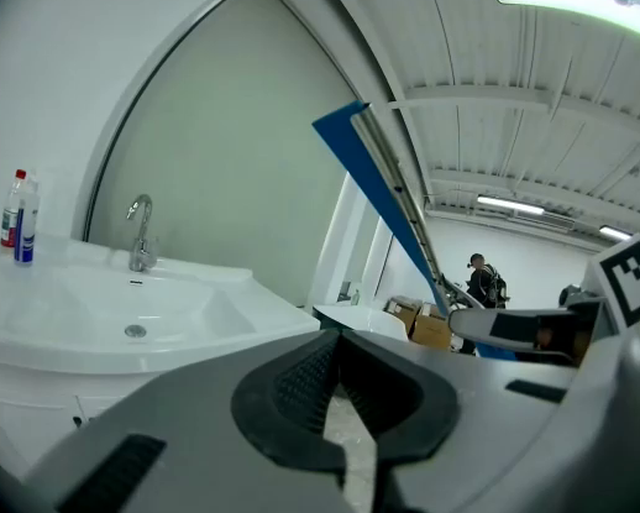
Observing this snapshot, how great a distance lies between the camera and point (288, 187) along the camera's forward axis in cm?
123.1

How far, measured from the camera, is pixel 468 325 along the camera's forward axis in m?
0.13

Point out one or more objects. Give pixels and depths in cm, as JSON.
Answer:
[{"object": "squeegee", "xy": [387, 208], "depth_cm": 8.5}]

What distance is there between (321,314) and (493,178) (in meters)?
3.41

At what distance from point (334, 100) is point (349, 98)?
0.806 ft

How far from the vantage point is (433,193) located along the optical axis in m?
3.41

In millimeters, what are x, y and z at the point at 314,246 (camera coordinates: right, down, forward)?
(-50, -86, 1632)

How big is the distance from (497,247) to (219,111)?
535.0 cm

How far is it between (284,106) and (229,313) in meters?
1.21

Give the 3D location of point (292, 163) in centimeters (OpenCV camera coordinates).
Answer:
(-20.0, -63.3, 118.7)

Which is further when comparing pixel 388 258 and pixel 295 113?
pixel 388 258

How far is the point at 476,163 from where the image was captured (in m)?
2.12

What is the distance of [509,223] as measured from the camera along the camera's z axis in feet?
9.35

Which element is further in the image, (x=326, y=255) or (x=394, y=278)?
(x=394, y=278)

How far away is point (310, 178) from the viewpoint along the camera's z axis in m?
1.35

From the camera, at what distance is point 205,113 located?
0.69m

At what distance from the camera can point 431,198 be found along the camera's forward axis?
11.908ft

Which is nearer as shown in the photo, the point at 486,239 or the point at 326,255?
the point at 326,255
